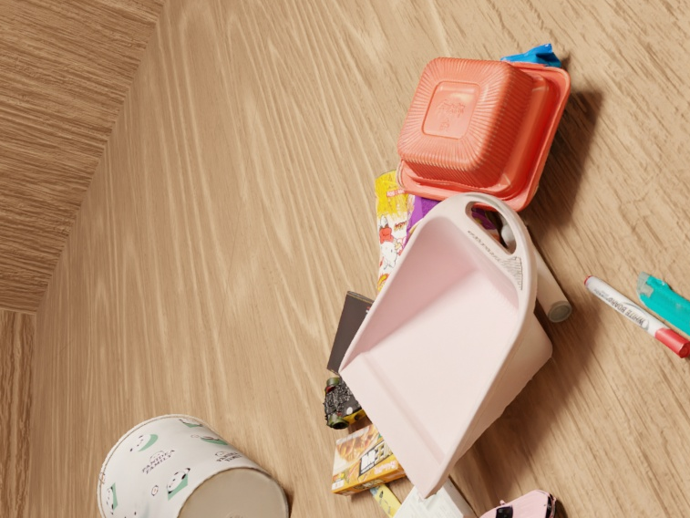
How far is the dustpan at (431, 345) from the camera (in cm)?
87.4
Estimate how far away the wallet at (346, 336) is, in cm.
119.1
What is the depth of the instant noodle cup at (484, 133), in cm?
89.2
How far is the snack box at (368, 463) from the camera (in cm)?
107.7
